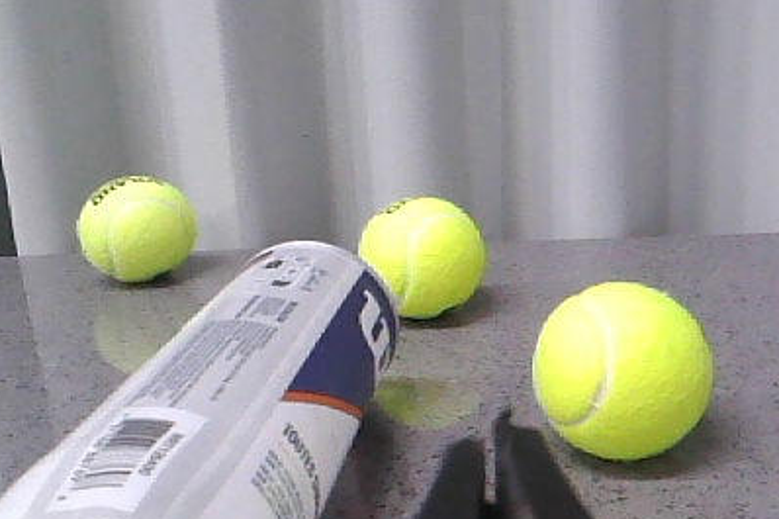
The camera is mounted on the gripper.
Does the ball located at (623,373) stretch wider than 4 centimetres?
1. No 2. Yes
2
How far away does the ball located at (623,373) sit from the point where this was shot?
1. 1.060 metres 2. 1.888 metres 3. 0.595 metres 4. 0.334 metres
4
